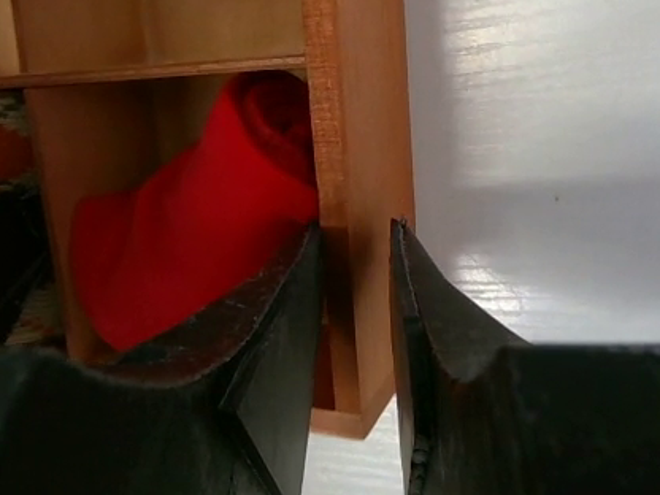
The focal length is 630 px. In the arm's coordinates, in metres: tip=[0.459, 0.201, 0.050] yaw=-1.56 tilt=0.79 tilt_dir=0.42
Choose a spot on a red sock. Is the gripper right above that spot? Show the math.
Red sock: at (159, 251)
Where the gripper would land: (355, 239)
Error right in the picture ≈ -0.050 m
Error up in the picture ≈ -0.005 m
Picture right, in the arm's axes = (cos(yaw), sin(yaw)) = (cos(-1.56), sin(-1.56)) = (0.011, -1.000)
Picture up, in the arm's axes = (-sin(yaw), cos(yaw)) = (1.000, 0.011)
Move = error right × picture right + error up × picture up = -0.050 × (0.011, -1.000) + (-0.005) × (1.000, 0.011) = (-0.006, 0.050) m
Goal = tip + move = (0.459, 0.201) + (-0.006, 0.050) = (0.453, 0.251) m
Length of the move = √((-0.006)² + 0.050²) = 0.050 m
Lined up (within 0.02 m)? 0.050 ≥ 0.02, so no
